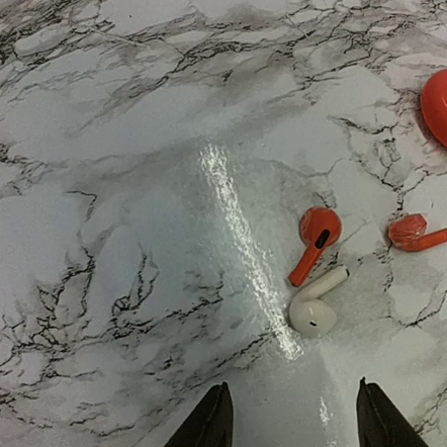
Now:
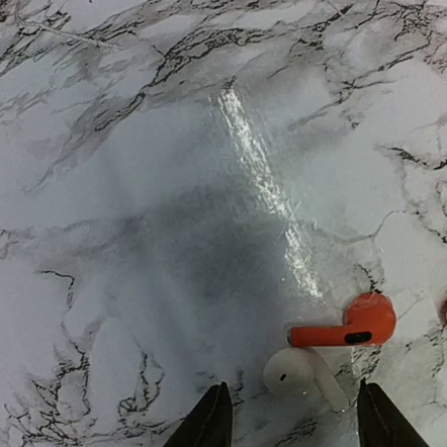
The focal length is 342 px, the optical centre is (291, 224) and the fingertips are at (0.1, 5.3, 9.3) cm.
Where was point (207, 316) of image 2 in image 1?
[200, 224]
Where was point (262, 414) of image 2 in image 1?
[237, 312]
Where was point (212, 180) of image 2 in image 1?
[212, 132]
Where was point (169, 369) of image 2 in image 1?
[163, 268]
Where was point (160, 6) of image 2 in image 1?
[181, 24]
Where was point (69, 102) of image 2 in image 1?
[110, 78]
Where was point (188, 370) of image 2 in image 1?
[179, 269]
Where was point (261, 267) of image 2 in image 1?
[243, 190]
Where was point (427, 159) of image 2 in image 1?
[366, 127]
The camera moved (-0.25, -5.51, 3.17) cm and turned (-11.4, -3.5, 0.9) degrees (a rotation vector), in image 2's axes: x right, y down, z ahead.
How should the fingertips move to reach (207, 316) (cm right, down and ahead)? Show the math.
Match in image 1: (200, 224)
Lens distortion: small
Corrected for the turn = (200, 224) rotated by (11.4, 3.5, -0.9) degrees = (220, 157)
Disparity in y = 157 - 316 = -159 px
Pixels from centre = 157 - 224 = -67 px
Depth = (focal length · move down - pixels from centre · move ahead) / disparity = (342 · (-5.51) - (-67) · 3.17) / (-159) = (-1884.42 - (-212.39)) / (-159) = -1672.03 / (-159) = 10.5 cm
Right of the camera ≈ -2.7 cm
Down from the camera ≈ 3.0 cm
From the fingertips = (right, down, depth) - fingertips = (-2.7, 3.0, 10.5) - (0.1, 5.3, 9.3) = (-2.8, -2.3, 1.2) cm
Is that point where the fingertips would close? no
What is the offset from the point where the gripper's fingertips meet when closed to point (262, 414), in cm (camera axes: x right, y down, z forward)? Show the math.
Match in image 1: (237, 312)
Lens distortion: too large to triangulate
Estimated depth ≈ 10.2 cm
Right of the camera ≈ -1.0 cm
Down from the camera ≈ 6.3 cm
From the fingertips = (right, down, depth) - fingertips = (-1.0, 6.3, 10.2) - (0.1, 5.3, 9.3) = (-1.1, 1.0, 0.9) cm
Is that point where the fingertips would close? maybe
